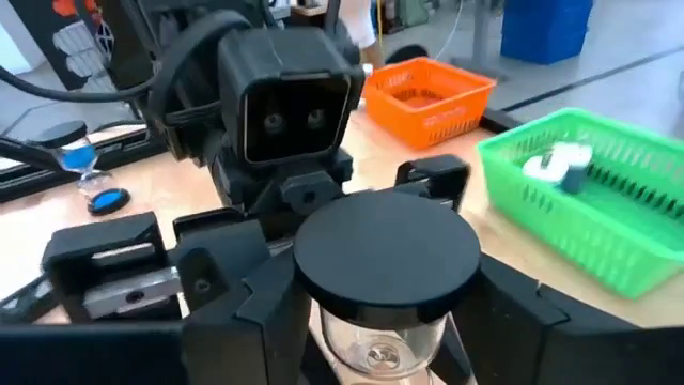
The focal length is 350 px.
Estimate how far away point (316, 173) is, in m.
0.15
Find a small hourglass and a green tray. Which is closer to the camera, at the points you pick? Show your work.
Small hourglass: at (65, 140), depth ≈ 37.6 cm
Green tray: at (611, 226), depth ≈ 20.4 cm
Comparison: 20.4 < 37.6
Closer: green tray
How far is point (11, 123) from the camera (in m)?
2.92
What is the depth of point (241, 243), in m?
0.12
